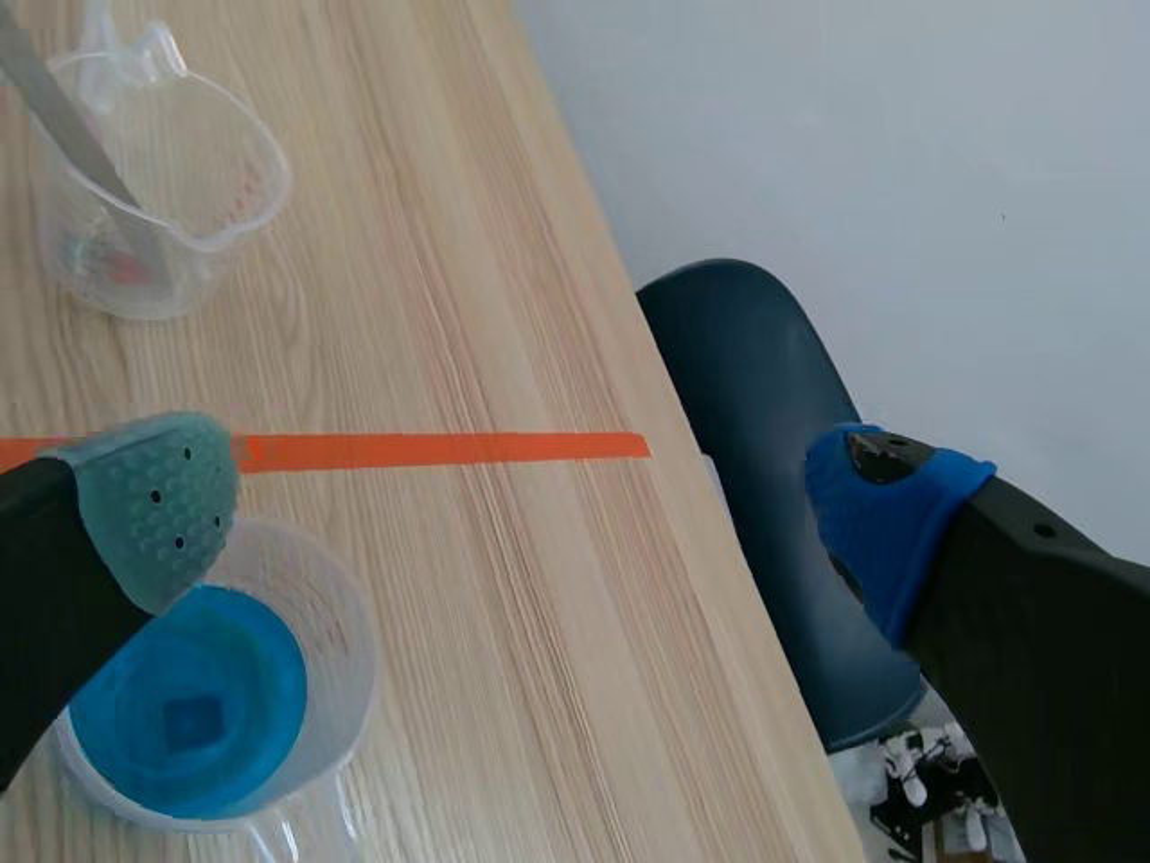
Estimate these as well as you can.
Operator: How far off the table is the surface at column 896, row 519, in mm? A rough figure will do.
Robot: 286 mm
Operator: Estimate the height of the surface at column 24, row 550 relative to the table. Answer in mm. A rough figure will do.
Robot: 235 mm
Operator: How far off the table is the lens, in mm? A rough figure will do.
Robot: 327 mm
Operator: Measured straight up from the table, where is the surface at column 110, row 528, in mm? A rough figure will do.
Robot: 231 mm
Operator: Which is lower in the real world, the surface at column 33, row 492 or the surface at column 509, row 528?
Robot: the surface at column 509, row 528
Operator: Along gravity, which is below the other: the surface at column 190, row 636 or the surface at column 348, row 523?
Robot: the surface at column 348, row 523
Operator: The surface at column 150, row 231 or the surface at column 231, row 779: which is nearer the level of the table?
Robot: the surface at column 231, row 779
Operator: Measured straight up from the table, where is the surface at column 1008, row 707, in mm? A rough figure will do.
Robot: 293 mm
